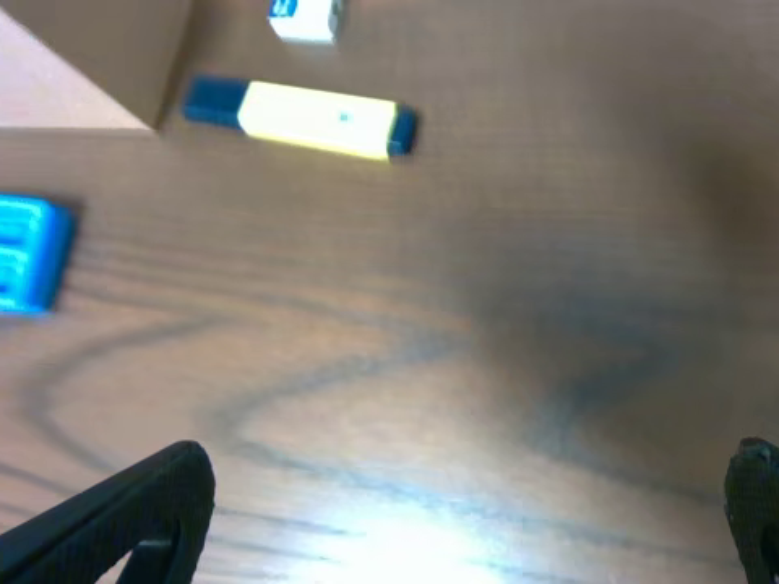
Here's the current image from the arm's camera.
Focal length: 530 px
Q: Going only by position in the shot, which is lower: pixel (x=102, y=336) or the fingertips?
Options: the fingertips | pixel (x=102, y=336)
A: the fingertips
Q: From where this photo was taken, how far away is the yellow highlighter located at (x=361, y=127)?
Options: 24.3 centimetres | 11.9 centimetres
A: 24.3 centimetres
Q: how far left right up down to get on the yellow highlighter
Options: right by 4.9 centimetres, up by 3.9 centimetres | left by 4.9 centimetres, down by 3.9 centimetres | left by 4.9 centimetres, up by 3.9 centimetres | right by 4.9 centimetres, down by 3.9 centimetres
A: left by 4.9 centimetres, up by 3.9 centimetres
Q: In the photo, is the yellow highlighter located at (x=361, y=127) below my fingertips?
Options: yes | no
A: no
